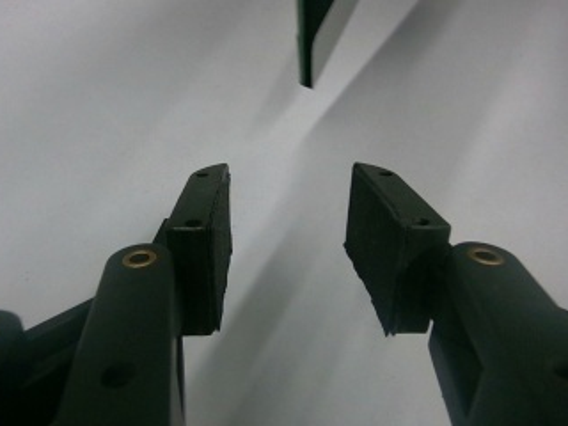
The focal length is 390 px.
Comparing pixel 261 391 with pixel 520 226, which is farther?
pixel 520 226

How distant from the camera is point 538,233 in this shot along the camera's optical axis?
167 mm

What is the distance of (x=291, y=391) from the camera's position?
0.119 metres

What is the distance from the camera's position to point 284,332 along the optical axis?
0.128 m

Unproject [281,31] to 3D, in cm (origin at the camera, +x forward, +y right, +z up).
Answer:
(20.2, -0.2, 9.6)

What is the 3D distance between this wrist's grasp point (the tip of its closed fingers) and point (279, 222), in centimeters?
4.0

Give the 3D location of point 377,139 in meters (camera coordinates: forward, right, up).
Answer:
(0.177, 0.042, 0.033)

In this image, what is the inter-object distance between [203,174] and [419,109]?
0.130 m

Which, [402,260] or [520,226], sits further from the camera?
[520,226]

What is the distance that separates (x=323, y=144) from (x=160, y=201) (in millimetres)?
74

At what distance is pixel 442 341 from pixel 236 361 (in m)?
0.068

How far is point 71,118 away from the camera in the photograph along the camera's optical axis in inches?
6.04

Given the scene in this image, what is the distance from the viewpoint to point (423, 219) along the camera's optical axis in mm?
84

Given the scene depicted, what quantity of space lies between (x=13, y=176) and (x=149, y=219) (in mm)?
53

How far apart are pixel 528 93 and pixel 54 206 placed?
237 mm

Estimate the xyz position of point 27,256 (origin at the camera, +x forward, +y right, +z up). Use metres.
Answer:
(0.124, -0.085, -0.014)

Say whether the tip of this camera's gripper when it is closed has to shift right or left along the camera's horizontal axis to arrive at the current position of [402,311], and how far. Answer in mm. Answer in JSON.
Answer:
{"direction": "right", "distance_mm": 26}

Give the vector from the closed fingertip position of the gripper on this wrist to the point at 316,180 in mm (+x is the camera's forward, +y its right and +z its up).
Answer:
(52, 14, 9)

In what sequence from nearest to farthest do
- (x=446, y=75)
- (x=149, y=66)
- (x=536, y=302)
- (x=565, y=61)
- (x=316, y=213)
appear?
(x=536, y=302) < (x=316, y=213) < (x=149, y=66) < (x=446, y=75) < (x=565, y=61)

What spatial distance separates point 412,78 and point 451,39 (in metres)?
0.049

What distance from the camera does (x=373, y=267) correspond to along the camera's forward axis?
0.095 metres

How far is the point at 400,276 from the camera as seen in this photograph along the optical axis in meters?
0.083

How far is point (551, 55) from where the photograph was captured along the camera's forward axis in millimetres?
235

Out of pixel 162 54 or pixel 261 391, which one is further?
pixel 162 54

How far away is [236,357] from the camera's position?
121 millimetres

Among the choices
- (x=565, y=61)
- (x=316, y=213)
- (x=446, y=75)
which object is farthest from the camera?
(x=565, y=61)

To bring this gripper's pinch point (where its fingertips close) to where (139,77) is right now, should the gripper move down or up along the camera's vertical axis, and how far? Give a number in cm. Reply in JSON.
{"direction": "up", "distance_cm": 5.7}
